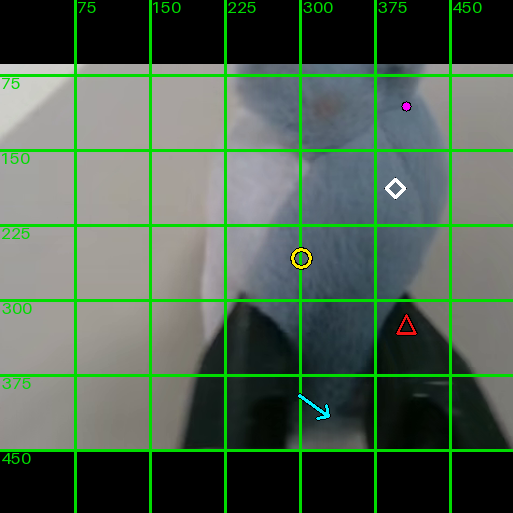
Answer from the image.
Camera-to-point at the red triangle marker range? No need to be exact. 0.07 m
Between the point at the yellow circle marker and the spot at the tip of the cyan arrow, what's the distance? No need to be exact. 0.03 m
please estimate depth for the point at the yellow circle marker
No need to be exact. 0.07 m
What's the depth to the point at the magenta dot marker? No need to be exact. 0.07 m
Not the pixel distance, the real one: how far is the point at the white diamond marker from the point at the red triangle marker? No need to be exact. 0.02 m
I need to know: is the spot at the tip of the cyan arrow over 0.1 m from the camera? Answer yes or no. no
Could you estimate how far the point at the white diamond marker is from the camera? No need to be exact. 0.07 m
